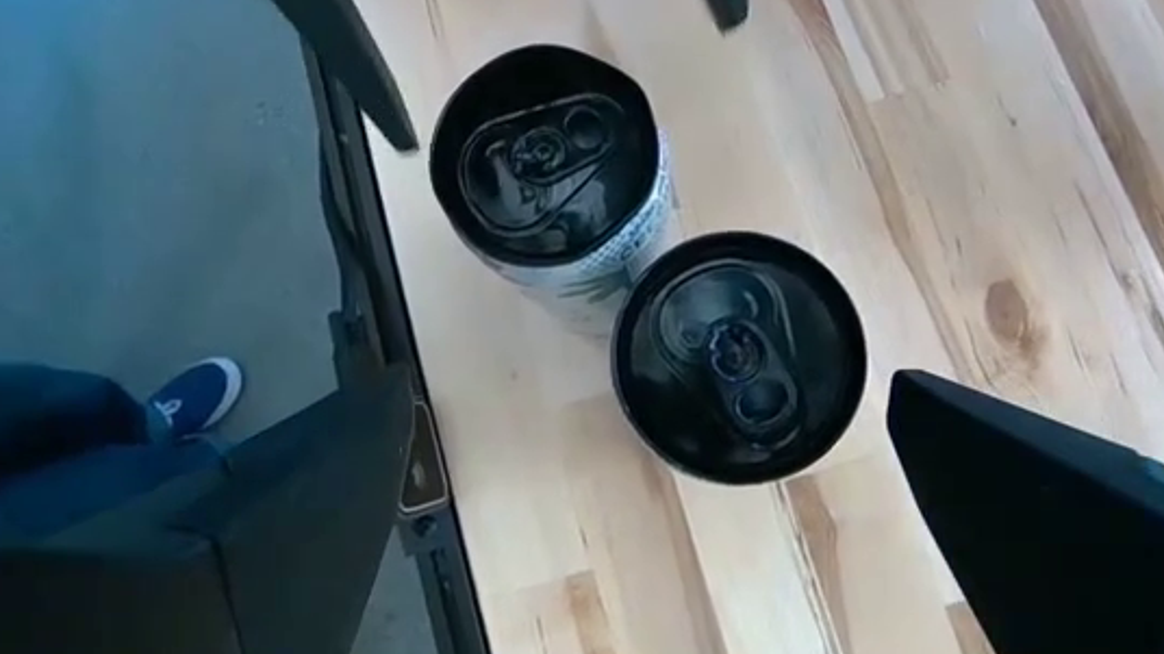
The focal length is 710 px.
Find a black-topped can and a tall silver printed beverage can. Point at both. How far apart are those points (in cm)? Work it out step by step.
Black-topped can: at (741, 359), depth ≈ 15.1 cm
Tall silver printed beverage can: at (548, 151), depth ≈ 16.4 cm
Difference across the image ≈ 6.3 cm
Depth difference = 16.4 - 15.1 = 1.3 cm
Total distance = √(difference across the image² + depth difference²) = √(6.3² + 1.3²) = 6.4 cm
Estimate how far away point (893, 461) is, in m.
0.289
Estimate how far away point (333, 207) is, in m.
0.339
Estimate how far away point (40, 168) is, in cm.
129.7
